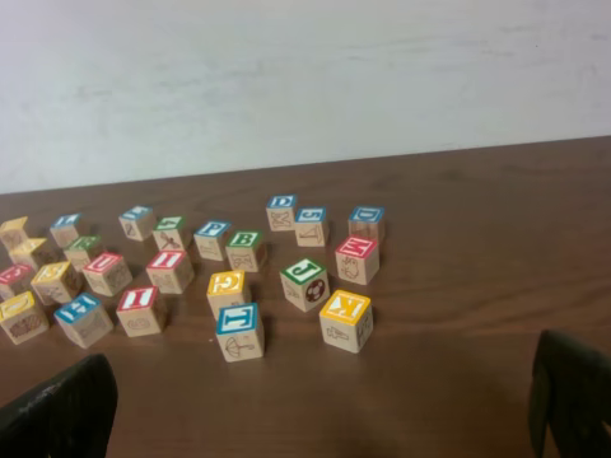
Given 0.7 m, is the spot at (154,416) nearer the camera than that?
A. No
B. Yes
B.
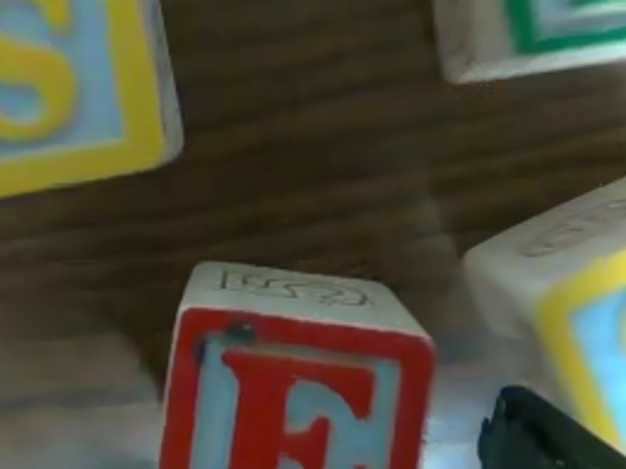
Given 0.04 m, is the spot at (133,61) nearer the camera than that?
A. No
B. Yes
A.
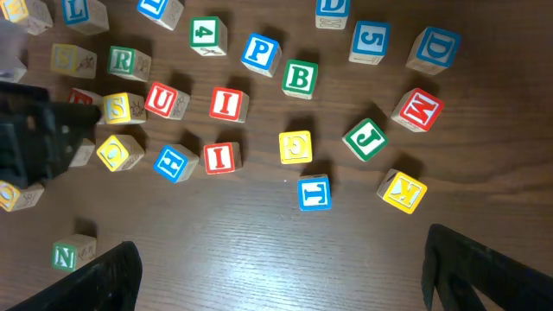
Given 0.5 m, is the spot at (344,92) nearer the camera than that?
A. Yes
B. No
A.
